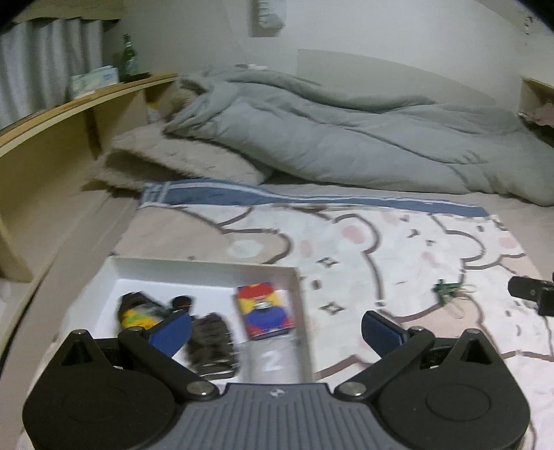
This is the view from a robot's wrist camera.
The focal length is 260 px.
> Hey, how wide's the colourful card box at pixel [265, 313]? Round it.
Roughly 7 centimetres
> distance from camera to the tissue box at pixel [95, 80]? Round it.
Roughly 57 centimetres
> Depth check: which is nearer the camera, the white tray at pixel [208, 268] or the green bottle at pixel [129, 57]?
The white tray
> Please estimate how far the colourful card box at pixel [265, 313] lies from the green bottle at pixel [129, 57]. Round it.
Roughly 123 centimetres
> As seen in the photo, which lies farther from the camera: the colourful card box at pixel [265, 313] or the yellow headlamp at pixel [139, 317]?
The colourful card box
